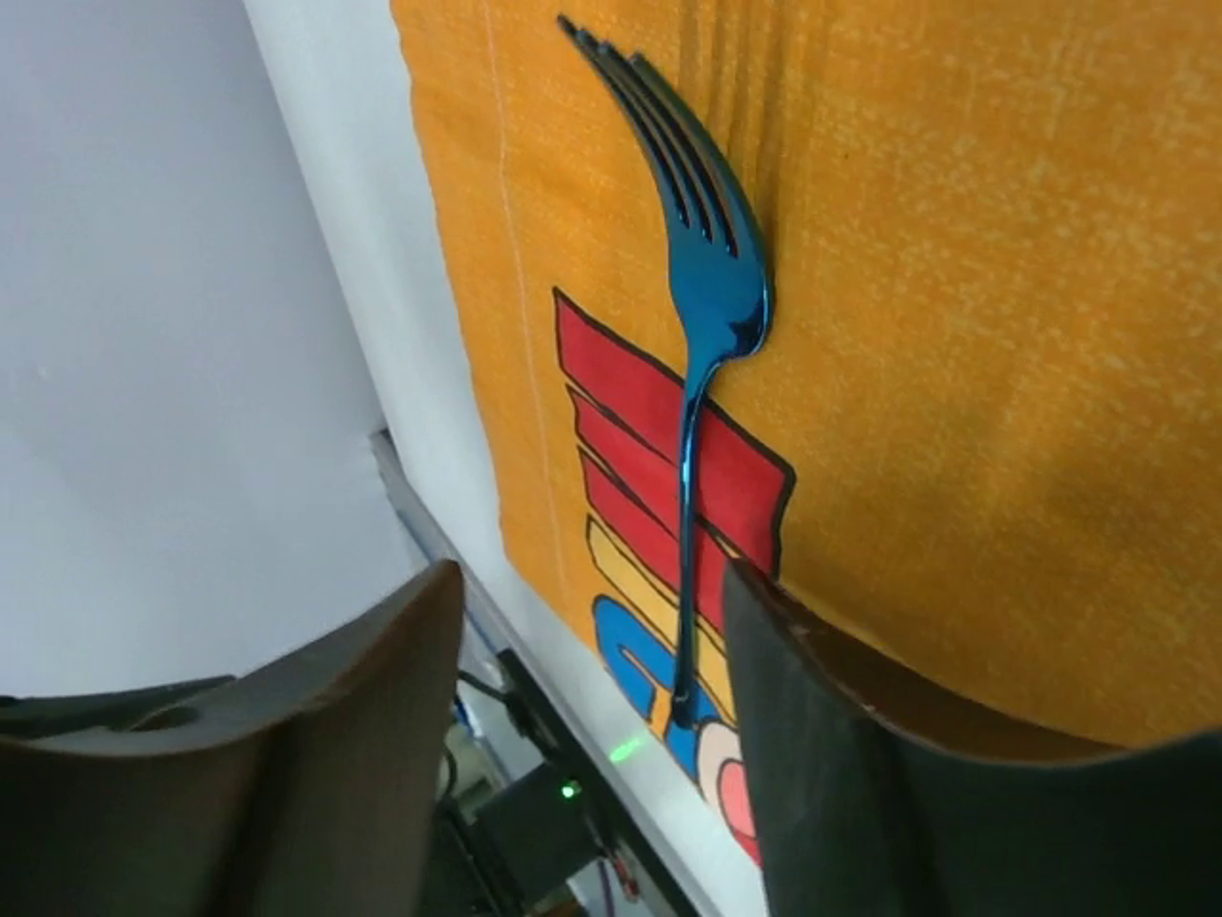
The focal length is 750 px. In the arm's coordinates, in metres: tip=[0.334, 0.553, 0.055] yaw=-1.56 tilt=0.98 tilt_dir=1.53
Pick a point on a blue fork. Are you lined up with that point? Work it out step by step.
Blue fork: at (688, 411)
Spot straight below the gripper: (690, 512)
Error right in the image ≈ -0.004 m
Error up in the image ≈ 0.026 m
Image right, in the arm's axes = (cos(yaw), sin(yaw)) = (cos(-1.56), sin(-1.56)) = (0.011, -1.000)
Image up, in the arm's axes = (-sin(yaw), cos(yaw)) = (1.000, 0.011)
Move = error right · image right + error up · image up = -0.004 · (0.011, -1.000) + 0.026 · (1.000, 0.011) = (0.026, 0.004) m
Target = tip + move = (0.334, 0.553) + (0.026, 0.004) = (0.360, 0.557) m
Length of the move = √(0.026² + 0.004²) = 0.026 m
Lined up (within 0.02 m)? 0.026 ≥ 0.02, so no
